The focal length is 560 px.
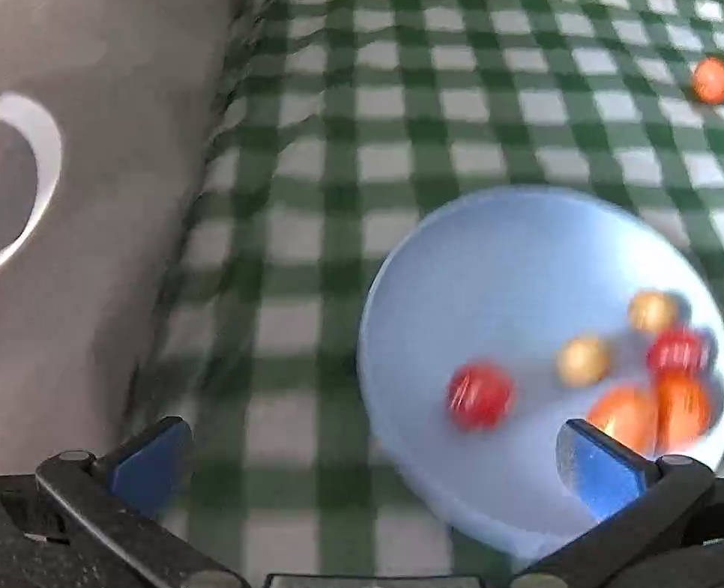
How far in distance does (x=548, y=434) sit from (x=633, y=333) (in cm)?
7.6

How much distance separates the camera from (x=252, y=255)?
302 mm

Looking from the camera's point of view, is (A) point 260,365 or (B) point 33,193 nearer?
(B) point 33,193

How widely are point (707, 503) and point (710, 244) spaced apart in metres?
0.299

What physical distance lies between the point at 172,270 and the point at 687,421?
27.5cm

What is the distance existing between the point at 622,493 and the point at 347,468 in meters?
0.162

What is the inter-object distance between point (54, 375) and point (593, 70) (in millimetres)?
423

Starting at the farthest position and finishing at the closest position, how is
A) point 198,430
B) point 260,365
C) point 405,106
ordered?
1. point 405,106
2. point 260,365
3. point 198,430

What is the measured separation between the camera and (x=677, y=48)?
418mm

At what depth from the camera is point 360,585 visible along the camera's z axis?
0.061m

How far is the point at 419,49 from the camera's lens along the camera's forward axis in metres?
0.407

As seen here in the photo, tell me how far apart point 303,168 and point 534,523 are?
0.239m

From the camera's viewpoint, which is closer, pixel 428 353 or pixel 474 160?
pixel 428 353

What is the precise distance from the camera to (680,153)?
0.353 meters

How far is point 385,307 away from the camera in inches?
10.31

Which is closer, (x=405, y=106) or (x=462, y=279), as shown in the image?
(x=462, y=279)

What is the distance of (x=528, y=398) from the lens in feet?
0.846

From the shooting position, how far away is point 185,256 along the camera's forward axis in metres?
0.300

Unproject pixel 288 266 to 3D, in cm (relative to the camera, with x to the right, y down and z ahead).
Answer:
(-4.0, -1.5, 30.1)

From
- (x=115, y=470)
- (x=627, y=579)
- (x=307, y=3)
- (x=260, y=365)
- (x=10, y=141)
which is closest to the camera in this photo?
(x=627, y=579)

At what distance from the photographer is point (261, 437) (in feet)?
0.815

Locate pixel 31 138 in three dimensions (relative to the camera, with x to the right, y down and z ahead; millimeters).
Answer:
(-107, -49, 152)

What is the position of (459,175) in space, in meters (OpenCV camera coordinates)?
(0.060, -0.074, 0.338)
